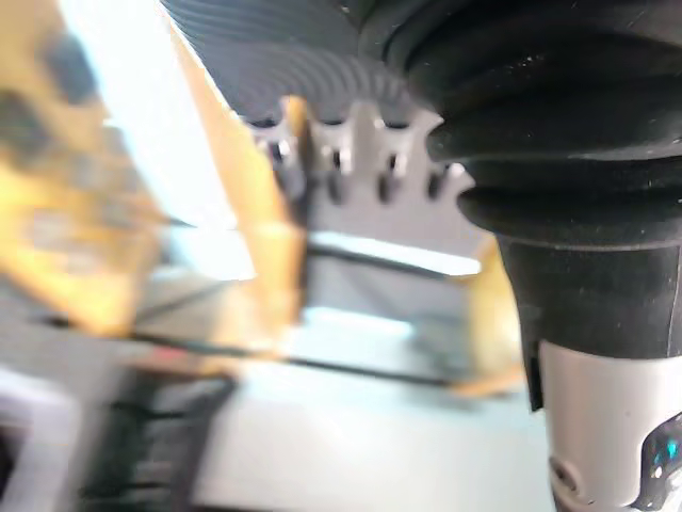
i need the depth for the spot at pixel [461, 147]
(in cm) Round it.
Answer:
6 cm
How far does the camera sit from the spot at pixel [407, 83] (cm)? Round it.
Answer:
7 cm
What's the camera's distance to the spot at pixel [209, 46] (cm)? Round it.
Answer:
8 cm
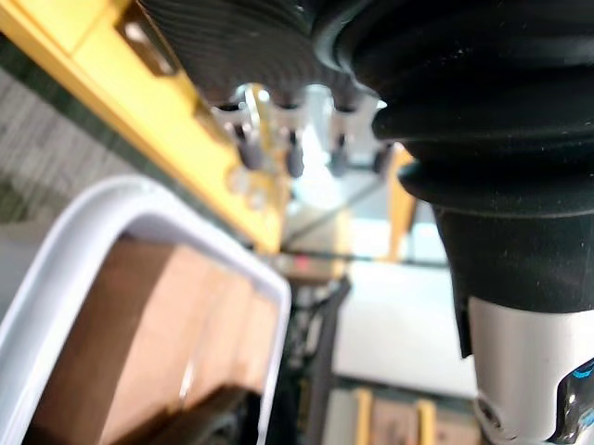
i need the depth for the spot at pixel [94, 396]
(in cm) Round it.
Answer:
16 cm
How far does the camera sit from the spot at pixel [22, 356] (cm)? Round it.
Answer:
13 cm
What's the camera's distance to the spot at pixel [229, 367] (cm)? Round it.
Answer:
29 cm
